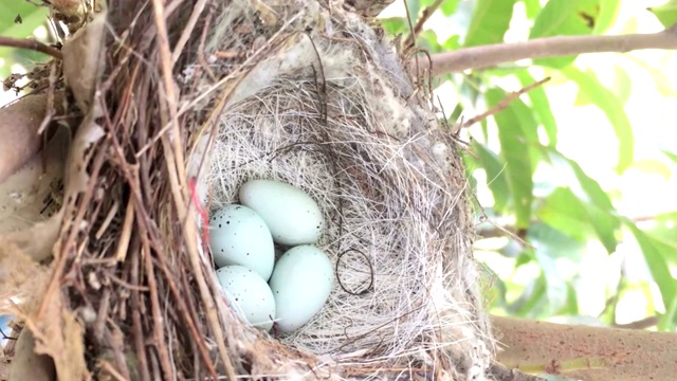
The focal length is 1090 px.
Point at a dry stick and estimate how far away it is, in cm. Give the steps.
Pixel: (549, 50)
Edge pixels: (433, 60), (676, 37)
Size in pixels = √((676 - 433)² + (60 - 37)²) = 244 px
Actual size ≈ 6.4 cm
Depth = focal length × actual size / size in pixels = 1090 × 6.4 / 244 = 28.6 cm
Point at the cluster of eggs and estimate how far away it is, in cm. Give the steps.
Pixel: (257, 255)
Edge pixels: (255, 180), (288, 331)
Size in pixels = √((288 - 255)² + (331 - 180)²) = 155 px
Actual size ≈ 3.6 cm
Depth = focal length × actual size / size in pixels = 1090 × 3.6 / 155 = 25.3 cm
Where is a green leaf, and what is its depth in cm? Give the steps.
Pixel: (514, 157)
Edge pixels: (499, 89), (528, 225)
Size in pixels = √((528 - 499)² + (225 - 89)²) = 139 px
Actual size ≈ 4.2 cm
Depth = focal length × actual size / size in pixels = 1090 × 4.2 / 139 = 32.9 cm
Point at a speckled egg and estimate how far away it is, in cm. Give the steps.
Pixel: (285, 211)
Edge pixels: (244, 183), (321, 235)
Size in pixels = √((321 - 244)² + (235 - 183)²) = 93 px
Actual size ≈ 2.2 cm
Depth = focal length × actual size / size in pixels = 1090 × 2.2 / 93 = 25.8 cm
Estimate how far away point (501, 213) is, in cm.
35.0
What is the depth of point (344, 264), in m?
0.27
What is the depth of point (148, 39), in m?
0.20
